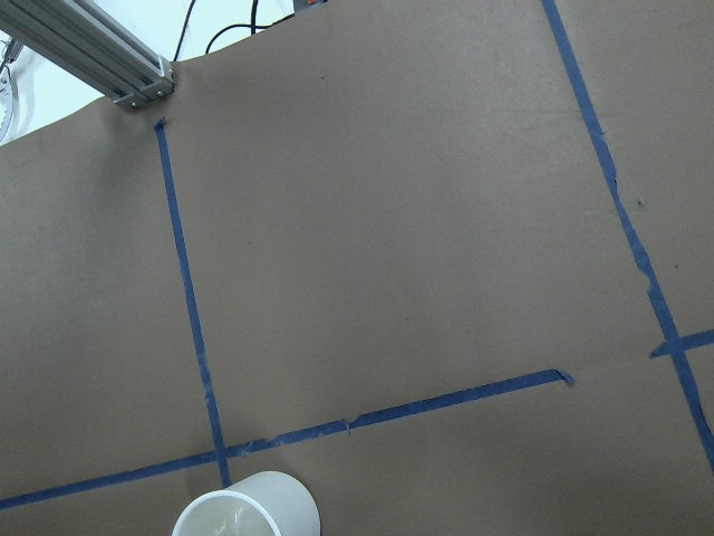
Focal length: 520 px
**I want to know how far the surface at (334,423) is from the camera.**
451 mm

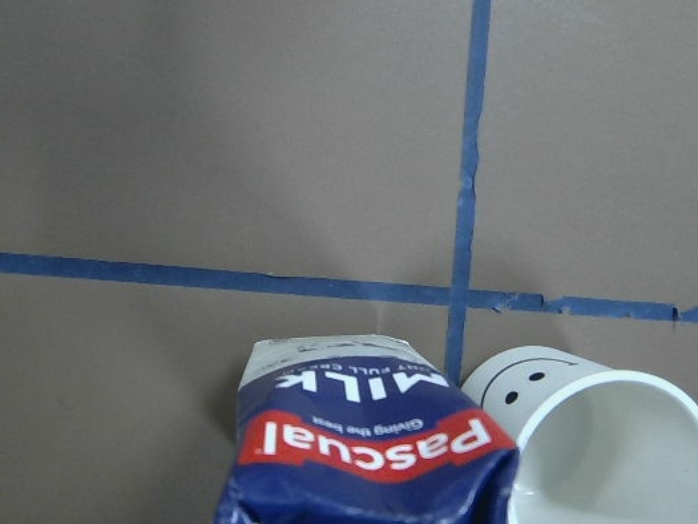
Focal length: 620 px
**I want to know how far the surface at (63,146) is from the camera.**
297 mm

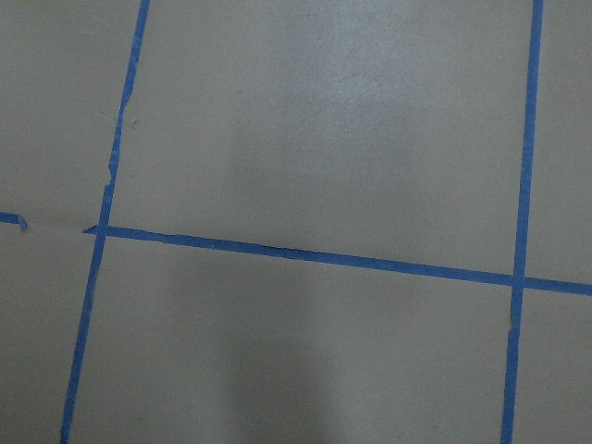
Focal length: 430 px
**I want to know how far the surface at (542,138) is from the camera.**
409 mm

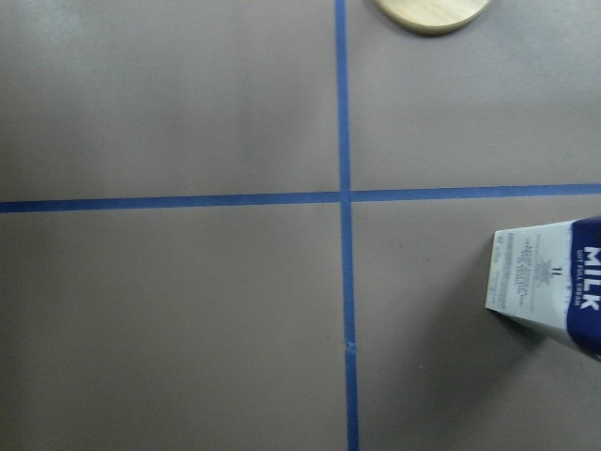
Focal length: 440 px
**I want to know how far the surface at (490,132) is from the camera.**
397 mm

